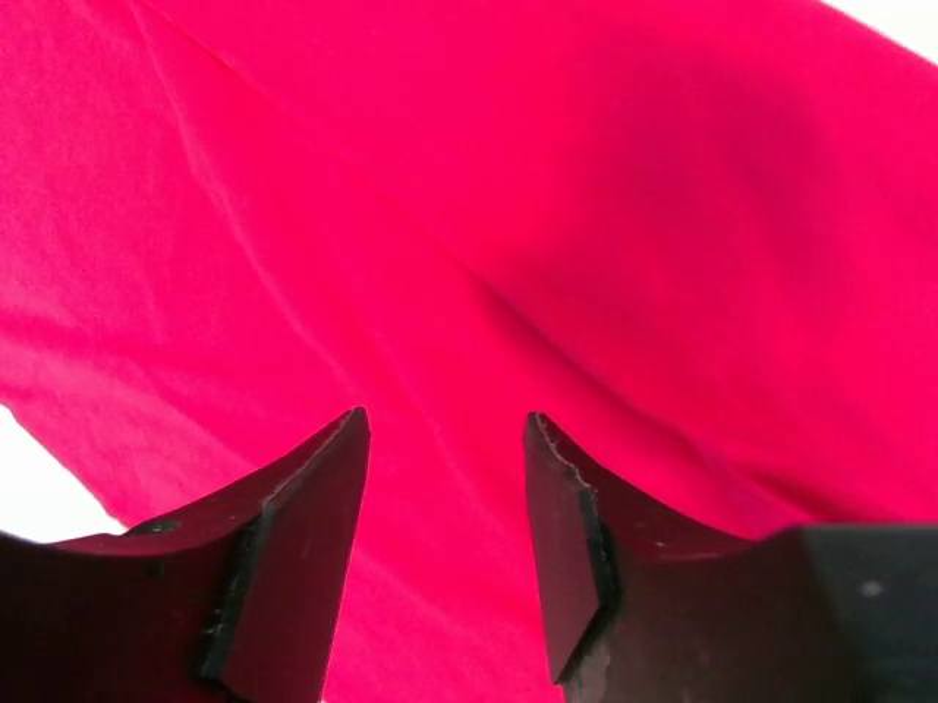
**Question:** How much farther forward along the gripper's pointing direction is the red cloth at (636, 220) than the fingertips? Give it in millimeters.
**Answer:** 58 millimeters

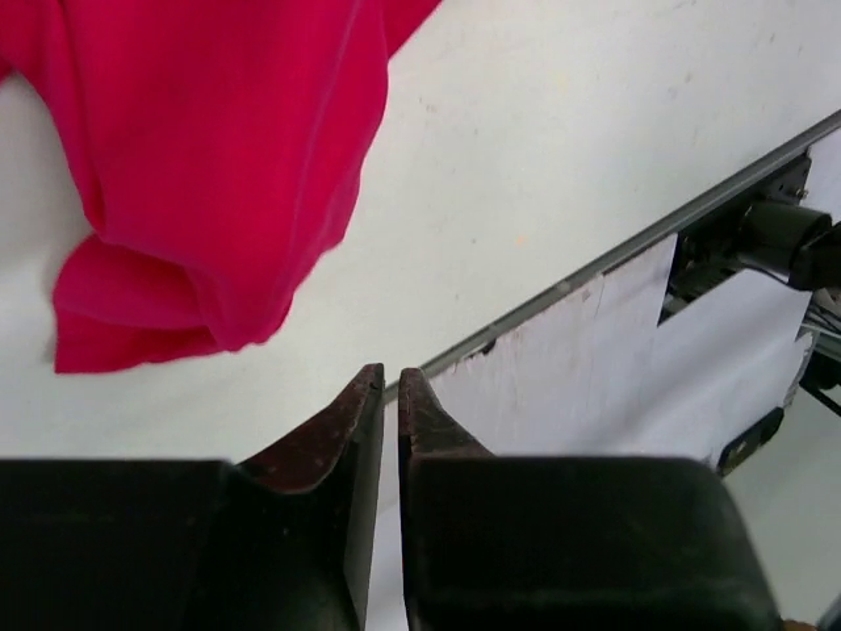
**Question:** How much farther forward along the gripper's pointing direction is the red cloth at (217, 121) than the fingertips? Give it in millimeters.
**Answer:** 84 millimeters

